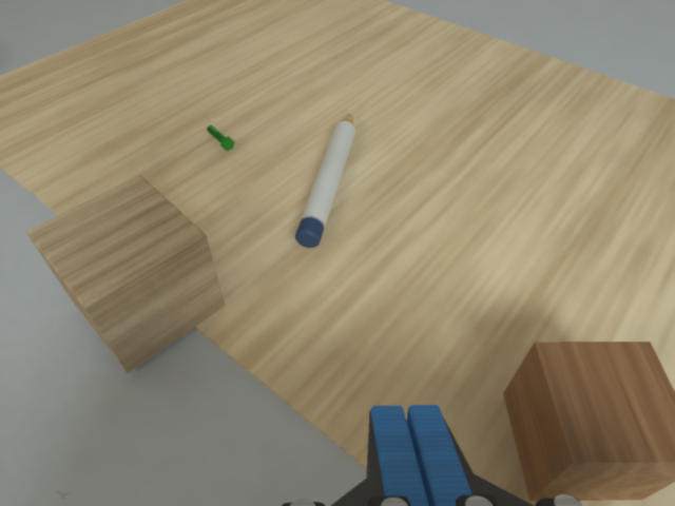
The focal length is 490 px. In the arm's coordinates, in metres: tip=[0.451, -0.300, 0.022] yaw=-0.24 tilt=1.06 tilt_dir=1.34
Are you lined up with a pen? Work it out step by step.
Pen: pixel (326, 185)
Going straight down, the gripper lands at: (386, 492)
Offset right in the image ≈ -0.015 m
Offset up in the image ≈ 0.122 m
Image right, in the arm's axes = (cos(yaw), sin(yaw)) = (cos(-0.24), sin(-0.24)) = (0.971, -0.238)
Image up, in the arm's axes = (-sin(yaw), cos(yaw)) = (0.238, 0.971)
Move = offset right × image right + offset up × image up = -0.015 × (0.971, -0.238) + 0.122 × (0.238, 0.971) = (0.014, 0.122) m
New position = tip + move = (0.451, -0.300) + (0.014, 0.122) = (0.465, -0.178) m
Length of the move = √(0.014² + 0.122²) = 0.123 m
Lined up (within 0.02 m)? 0.123 ≥ 0.02, so no
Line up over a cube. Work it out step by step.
Cube: pixel (593, 421)
Going straight down, the gripper lands at: (386, 492)
Offset right in the image ≈ 0.050 m
Offset up in the image ≈ 0.006 m
Image right, in the arm's axes = (cos(yaw), sin(yaw)) = (cos(-0.24), sin(-0.24)) = (0.971, -0.238)
Image up, in the arm's axes = (-sin(yaw), cos(yaw)) = (0.238, 0.971)
Move = offset right × image right + offset up × image up = 0.050 × (0.971, -0.238) + 0.006 × (0.238, 0.971) = (0.050, -0.006) m
New position = tip + move = (0.451, -0.300) + (0.050, -0.006) = (0.501, -0.306) m
Length of the move = √(0.050² + (-0.006)²) = 0.050 m
Lined up already (within 0.02 m)? 0.050 ≥ 0.02, so no
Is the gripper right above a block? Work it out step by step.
Block: pixel (132, 269)
Going straight down, the gripper lands at: (386, 492)
Offset right in the image ≈ -0.073 m
Offset up in the image ≈ 0.052 m
Image right, in the arm's axes = (cos(yaw), sin(yaw)) = (cos(-0.24), sin(-0.24)) = (0.971, -0.238)
Image up, in the arm's axes = (-sin(yaw), cos(yaw)) = (0.238, 0.971)
Move = offset right × image right + offset up × image up = -0.073 × (0.971, -0.238) + 0.052 × (0.238, 0.971) = (-0.059, 0.068) m
New position = tip + move = (0.451, -0.300) + (-0.059, 0.068) = (0.392, -0.232) m
Length of the move = √((-0.059)² + 0.068²) = 0.090 m
Lined up (within 0.02 m)? 0.090 ≥ 0.02, so no
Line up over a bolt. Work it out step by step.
Bolt: pixel (222, 138)
Going straight down, the gripper lands at: (386, 492)
Offset right in the image ≈ -0.067 m
Offset up in the image ≈ 0.164 m
Image right, in the arm's axes = (cos(yaw), sin(yaw)) = (cos(-0.24), sin(-0.24)) = (0.971, -0.238)
Image up, in the arm's axes = (-sin(yaw), cos(yaw)) = (0.238, 0.971)
Move = offset right × image right + offset up × image up = -0.067 × (0.971, -0.238) + 0.164 × (0.238, 0.971) = (-0.026, 0.175) m
New position = tip + move = (0.451, -0.300) + (-0.026, 0.175) = (0.425, -0.125) m
Length of the move = √((-0.026)² + 0.175²) = 0.177 m
Lined up already (within 0.02 m)? 0.177 ≥ 0.02, so no
